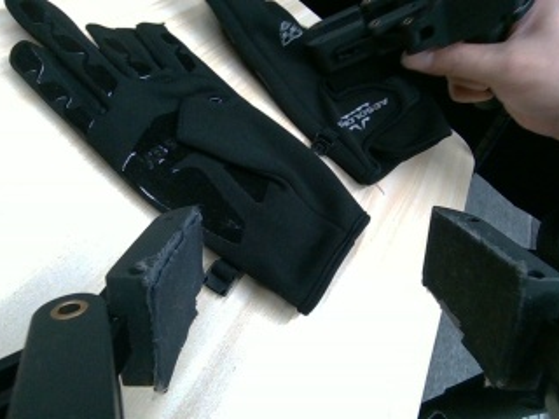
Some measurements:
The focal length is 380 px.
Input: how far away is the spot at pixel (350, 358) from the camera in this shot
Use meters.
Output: Approx. 0.188 m
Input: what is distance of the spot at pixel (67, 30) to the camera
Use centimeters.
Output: Approx. 19.2 cm
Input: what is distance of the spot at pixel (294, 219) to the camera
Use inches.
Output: Approx. 7.8 in
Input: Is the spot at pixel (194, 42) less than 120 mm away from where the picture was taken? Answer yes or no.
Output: No
